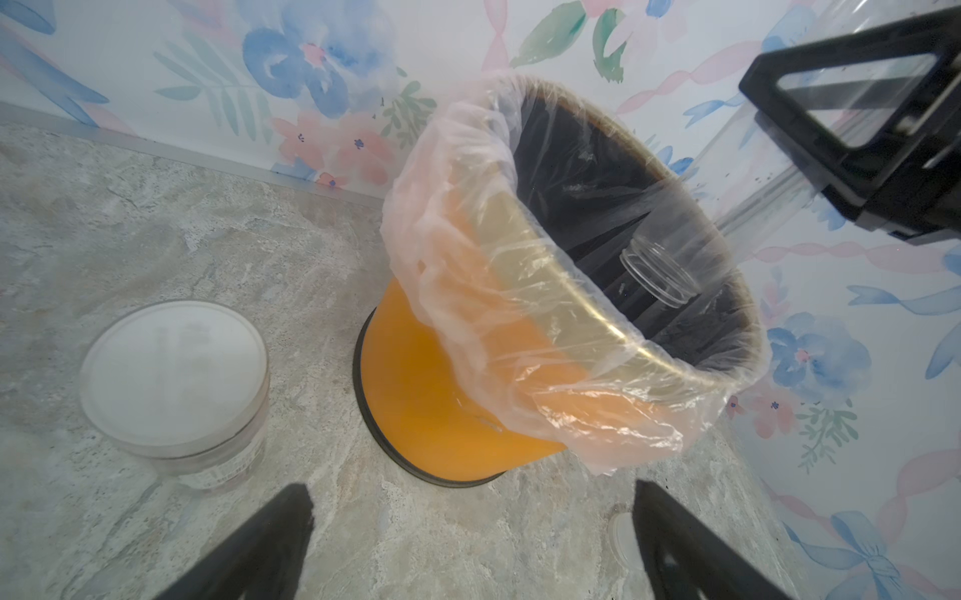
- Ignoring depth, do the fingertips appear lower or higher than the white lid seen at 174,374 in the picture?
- Lower.
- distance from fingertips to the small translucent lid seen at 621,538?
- 413 mm.
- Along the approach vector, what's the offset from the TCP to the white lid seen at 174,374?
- 53 mm.
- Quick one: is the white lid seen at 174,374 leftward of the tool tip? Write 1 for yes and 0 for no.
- 1
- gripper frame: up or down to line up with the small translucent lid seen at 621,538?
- Down.
